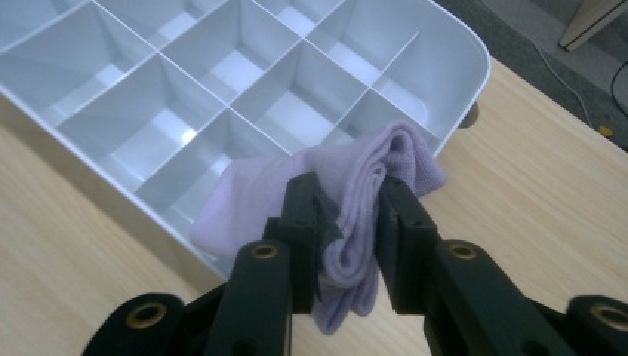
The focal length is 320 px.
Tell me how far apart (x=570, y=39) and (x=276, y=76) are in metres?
1.589

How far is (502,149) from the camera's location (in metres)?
0.299

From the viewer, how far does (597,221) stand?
0.291 m

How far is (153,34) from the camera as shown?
0.277 meters

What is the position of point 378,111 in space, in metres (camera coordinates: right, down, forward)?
(0.049, -0.049, 0.242)

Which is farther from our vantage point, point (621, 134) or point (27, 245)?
point (621, 134)

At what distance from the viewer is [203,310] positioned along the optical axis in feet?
0.207

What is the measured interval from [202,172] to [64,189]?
96 mm

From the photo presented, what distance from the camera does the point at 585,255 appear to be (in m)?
0.278

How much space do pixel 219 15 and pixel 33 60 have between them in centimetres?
12.7

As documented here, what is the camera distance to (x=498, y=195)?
283 mm

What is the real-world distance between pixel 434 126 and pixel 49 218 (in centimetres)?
30.2

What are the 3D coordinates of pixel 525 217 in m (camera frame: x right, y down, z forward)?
(0.185, 0.035, 0.280)

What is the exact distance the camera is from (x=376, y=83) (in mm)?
247

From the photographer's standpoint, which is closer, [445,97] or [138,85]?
[138,85]

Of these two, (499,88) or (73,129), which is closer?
(73,129)

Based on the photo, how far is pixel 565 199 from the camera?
29.3 cm
